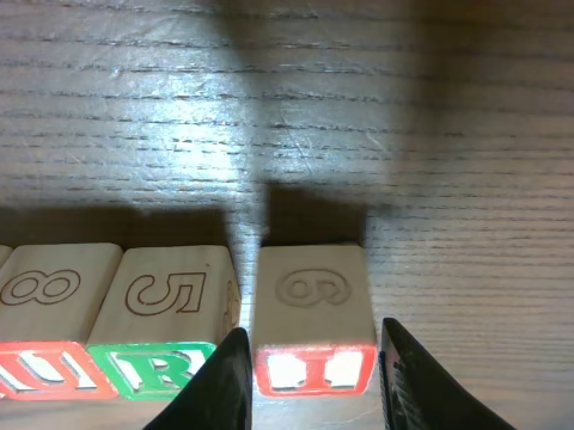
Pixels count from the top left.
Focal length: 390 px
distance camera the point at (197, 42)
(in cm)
7.3

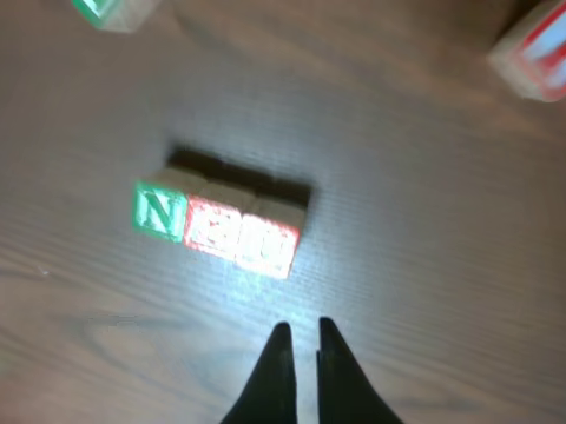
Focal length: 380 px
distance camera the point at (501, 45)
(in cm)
16.8

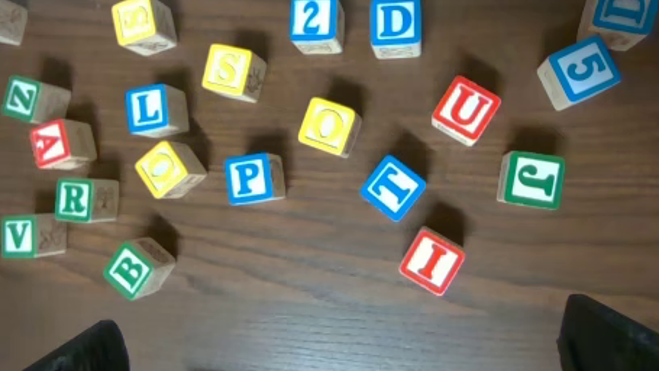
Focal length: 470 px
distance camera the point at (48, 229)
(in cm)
34.8

